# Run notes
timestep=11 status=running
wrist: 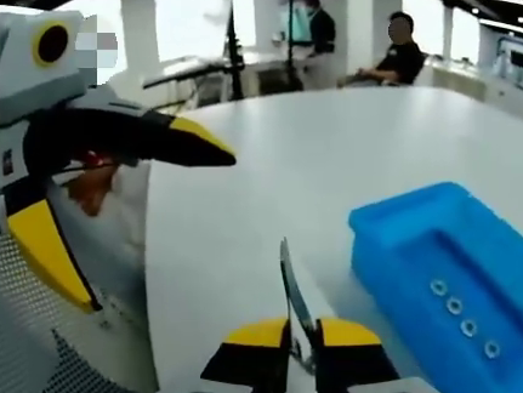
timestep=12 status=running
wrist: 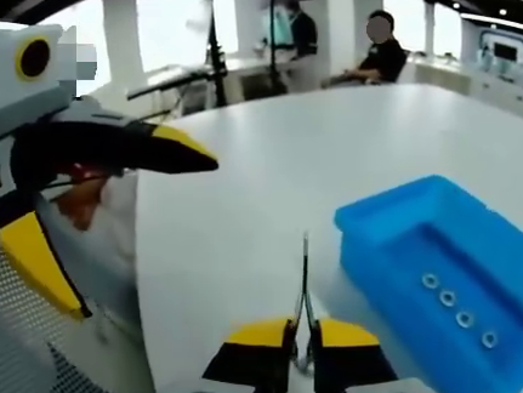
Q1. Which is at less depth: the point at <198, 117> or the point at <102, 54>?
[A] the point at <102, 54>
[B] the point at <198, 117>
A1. B

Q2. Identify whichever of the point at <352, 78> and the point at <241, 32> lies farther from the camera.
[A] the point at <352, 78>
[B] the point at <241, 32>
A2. B

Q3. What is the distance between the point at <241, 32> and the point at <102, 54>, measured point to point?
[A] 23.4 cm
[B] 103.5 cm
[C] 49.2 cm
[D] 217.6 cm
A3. D

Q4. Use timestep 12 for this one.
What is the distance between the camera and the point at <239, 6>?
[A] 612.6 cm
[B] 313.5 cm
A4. B

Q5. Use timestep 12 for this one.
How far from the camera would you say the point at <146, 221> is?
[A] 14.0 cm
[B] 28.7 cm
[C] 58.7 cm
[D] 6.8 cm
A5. B

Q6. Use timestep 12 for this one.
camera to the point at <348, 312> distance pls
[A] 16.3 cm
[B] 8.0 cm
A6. A

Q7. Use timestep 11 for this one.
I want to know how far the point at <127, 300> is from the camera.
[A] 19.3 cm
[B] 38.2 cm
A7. A

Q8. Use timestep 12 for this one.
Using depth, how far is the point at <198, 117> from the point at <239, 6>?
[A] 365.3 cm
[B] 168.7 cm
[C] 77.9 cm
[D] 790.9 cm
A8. A

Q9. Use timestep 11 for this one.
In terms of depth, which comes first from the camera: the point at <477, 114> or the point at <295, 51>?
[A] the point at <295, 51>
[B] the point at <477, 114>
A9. B

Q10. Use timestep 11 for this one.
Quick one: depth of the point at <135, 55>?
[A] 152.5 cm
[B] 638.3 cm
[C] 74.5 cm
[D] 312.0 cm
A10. D

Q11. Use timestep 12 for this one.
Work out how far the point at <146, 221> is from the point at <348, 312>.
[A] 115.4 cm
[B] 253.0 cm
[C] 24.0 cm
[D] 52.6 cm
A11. C

